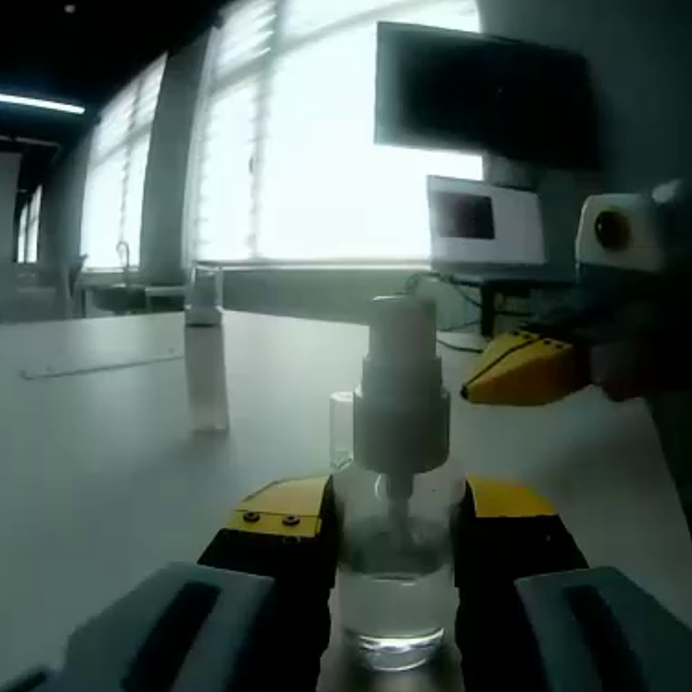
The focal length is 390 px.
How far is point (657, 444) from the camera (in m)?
0.230
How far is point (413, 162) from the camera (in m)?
1.401
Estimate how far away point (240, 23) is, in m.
1.963
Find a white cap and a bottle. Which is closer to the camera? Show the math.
White cap: pixel (400, 400), depth ~ 8.3 cm
Bottle: pixel (205, 315), depth ~ 25.5 cm
Depths: 8.3 < 25.5
Closer to the camera: white cap
